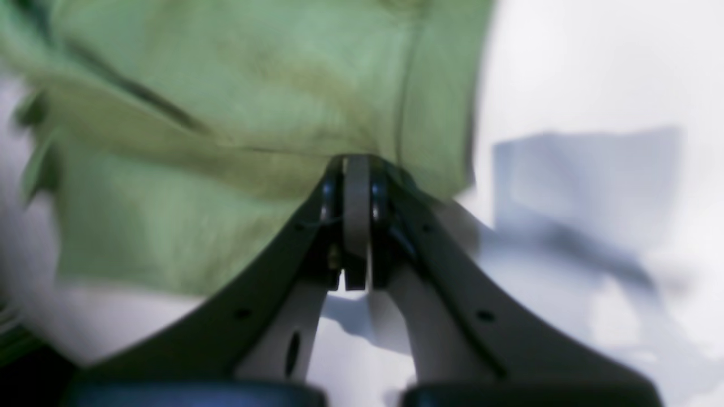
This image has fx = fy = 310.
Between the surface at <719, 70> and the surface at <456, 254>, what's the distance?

9.1 cm

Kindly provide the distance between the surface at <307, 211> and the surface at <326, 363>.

10.1 cm

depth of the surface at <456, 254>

7.4 cm

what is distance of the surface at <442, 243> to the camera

7.8 cm

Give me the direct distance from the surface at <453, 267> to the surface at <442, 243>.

0.9 cm

